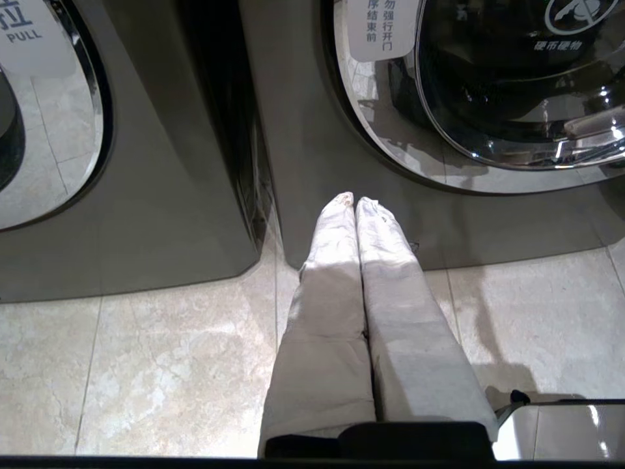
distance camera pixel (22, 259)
643 mm.

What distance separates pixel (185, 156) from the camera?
495 mm.

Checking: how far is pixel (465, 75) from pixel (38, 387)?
846 mm.

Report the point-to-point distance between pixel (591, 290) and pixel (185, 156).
787 mm.

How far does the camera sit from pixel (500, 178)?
521 mm.

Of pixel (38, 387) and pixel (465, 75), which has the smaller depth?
Pixel (465, 75).

